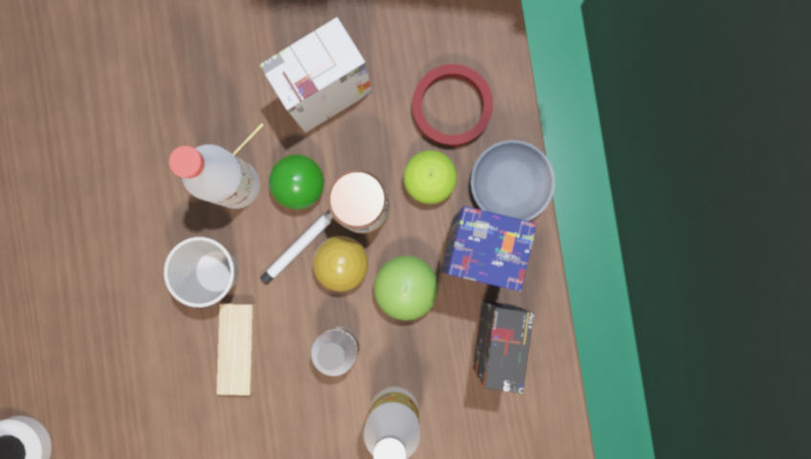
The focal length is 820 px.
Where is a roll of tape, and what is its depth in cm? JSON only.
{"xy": [456, 74], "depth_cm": 101.1}
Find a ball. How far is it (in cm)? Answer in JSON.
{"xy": [296, 182], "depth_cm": 96.2}
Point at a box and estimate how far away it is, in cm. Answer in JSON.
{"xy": [502, 346], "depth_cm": 85.2}
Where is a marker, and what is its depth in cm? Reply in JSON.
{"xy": [296, 248], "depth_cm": 101.2}
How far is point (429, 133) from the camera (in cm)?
100.5
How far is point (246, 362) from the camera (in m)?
0.994
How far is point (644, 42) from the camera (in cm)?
142.0
